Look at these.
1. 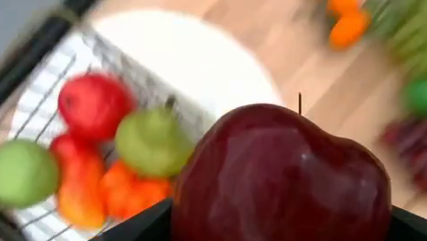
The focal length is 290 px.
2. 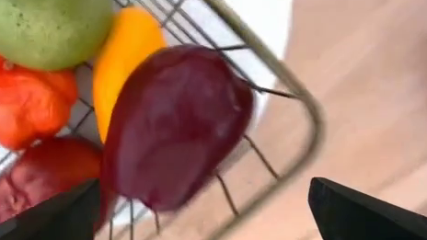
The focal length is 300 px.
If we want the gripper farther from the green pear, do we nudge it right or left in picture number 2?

right

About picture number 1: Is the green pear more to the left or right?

left

